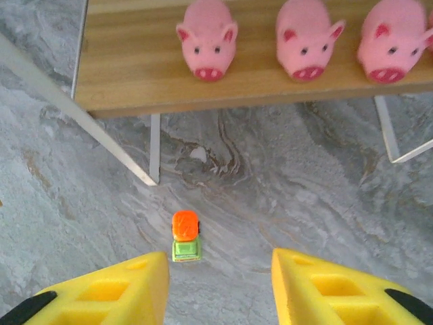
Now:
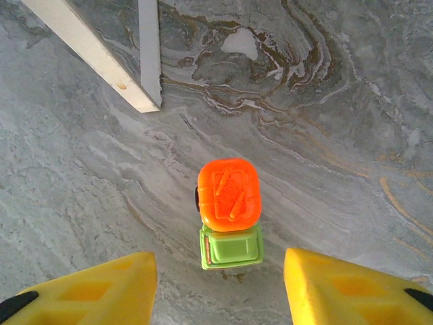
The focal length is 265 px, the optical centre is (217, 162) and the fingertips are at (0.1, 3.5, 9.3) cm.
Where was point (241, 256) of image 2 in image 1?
[188, 251]
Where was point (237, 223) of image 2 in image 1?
[187, 237]
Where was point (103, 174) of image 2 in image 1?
[127, 214]
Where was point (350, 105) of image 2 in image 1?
[247, 186]
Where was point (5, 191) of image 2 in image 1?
[75, 221]
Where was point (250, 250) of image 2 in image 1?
[192, 249]
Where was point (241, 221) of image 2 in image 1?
[188, 236]
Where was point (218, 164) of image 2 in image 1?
[181, 212]
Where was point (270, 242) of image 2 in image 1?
[206, 250]
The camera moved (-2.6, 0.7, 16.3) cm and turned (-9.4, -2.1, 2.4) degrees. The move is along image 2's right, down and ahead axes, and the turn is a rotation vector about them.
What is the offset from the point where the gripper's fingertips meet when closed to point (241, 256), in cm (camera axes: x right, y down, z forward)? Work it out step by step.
In image 1: (188, 251)
Lens distortion: small
Corrected for the turn = (188, 251) rotated by (9.4, 2.1, -2.4) degrees = (201, 205)
Disparity in y = 205 - 256 = -51 px
Pixels from centre = 205 - 162 = 43 px
Depth = (focal length * move down - pixels from centre * move ahead) / disparity = (265 * 0.7 - 43 * 16.3) / (-51) = (185.5 - 700.9) / (-51) = -515.4 / (-51) = 10.1 cm
Right of the camera = (x - centre x) * depth / focal length = (241 - 217) * 10.1 / 265 = 0.9 cm
Down from the camera = (y - centre y) * depth / focal length = (256 - 162) * 10.1 / 265 = 3.6 cm
From the fingertips = (right, down, depth) - fingertips = (0.9, 3.6, 10.1) - (0.1, 3.5, 9.3) = (0.8, 0.1, 0.8) cm
Between the fingers? maybe
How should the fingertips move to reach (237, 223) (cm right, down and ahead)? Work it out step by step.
In image 1: (187, 237)
Lens distortion: small
Corrected for the turn = (187, 237) rotated by (9.4, 2.1, -2.4) degrees = (200, 193)
Disparity in x = 200 - 237 = -37 px
Pixels from centre = 200 - 217 = -17 px
Depth = (focal length * move right - pixels from centre * move ahead) / disparity = (265 * (-2.6) - (-17) * 16.3) / (-37) = (-689 - (-277.1)) / (-37) = -411.9 / (-37) = 11.1 cm
Right of the camera = (x - centre x) * depth / focal length = (237 - 217) * 11.1 / 265 = 0.8 cm
Down from the camera = (y - centre y) * depth / focal length = (223 - 162) * 11.1 / 265 = 2.6 cm
From the fingertips = (right, down, depth) - fingertips = (0.8, 2.6, 11.1) - (0.1, 3.5, 9.3) = (0.7, -0.9, 1.8) cm
Between the fingers? no
